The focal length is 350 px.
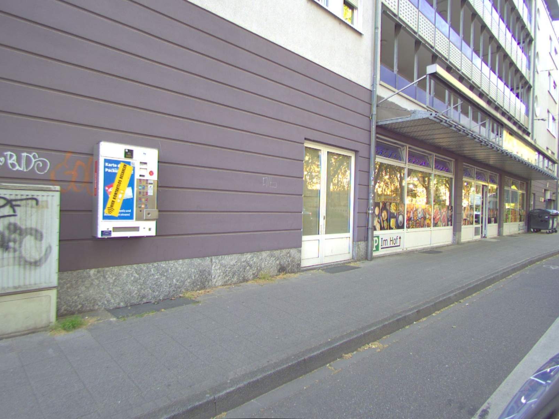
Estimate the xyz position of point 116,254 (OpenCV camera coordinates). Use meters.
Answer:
(-1.95, 0.52, 4.08)

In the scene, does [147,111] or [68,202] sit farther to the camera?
[147,111]

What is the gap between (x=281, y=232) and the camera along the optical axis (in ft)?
20.2

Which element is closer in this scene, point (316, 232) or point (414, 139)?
point (316, 232)

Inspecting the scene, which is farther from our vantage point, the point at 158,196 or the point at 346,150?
the point at 346,150

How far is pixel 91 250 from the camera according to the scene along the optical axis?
3.89 meters

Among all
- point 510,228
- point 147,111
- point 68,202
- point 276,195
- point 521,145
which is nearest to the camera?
point 68,202

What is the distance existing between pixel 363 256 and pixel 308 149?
2878mm

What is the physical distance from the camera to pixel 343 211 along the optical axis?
25.8ft

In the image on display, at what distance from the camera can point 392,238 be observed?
944cm

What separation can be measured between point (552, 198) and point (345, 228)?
29116mm

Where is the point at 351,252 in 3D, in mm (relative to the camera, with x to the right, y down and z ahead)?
(1625, 936, 7993)

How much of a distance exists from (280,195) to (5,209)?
157 inches

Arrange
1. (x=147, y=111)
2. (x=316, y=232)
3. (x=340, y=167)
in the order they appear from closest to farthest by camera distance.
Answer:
(x=147, y=111) → (x=316, y=232) → (x=340, y=167)

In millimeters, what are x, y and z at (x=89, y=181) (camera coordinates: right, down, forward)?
(-2181, -315, 3874)

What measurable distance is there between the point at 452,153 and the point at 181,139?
10.5 metres

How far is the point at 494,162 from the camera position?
15558 millimetres

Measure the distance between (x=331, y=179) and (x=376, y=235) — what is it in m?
2.30

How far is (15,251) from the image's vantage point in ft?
10.1

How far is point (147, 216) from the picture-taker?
405cm

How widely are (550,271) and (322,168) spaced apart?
21.0 feet

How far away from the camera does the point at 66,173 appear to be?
368cm

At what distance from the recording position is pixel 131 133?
13.7 feet
